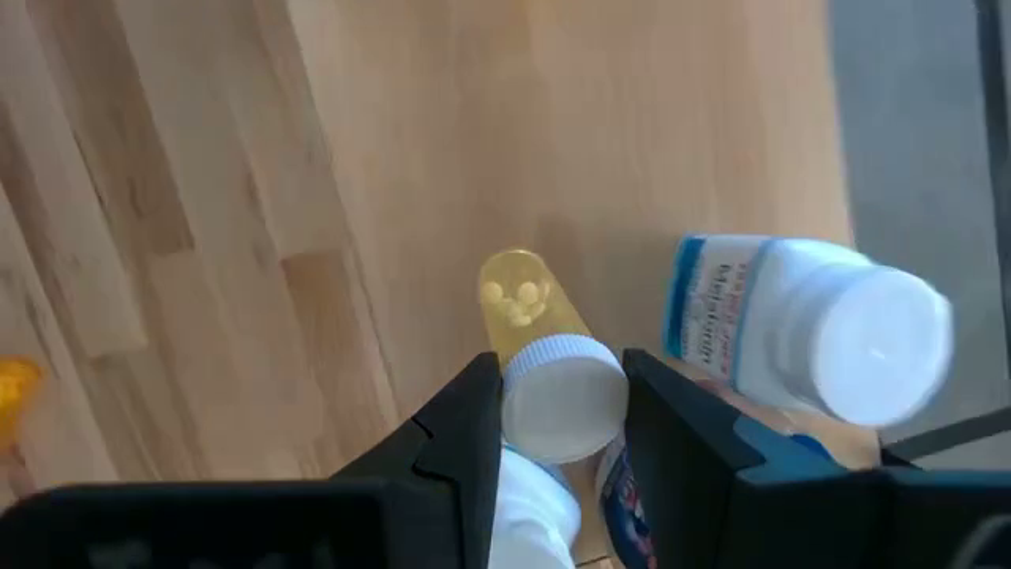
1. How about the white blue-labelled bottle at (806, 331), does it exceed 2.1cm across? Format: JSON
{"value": true}
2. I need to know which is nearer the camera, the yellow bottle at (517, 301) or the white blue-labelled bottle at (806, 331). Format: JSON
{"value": "white blue-labelled bottle"}
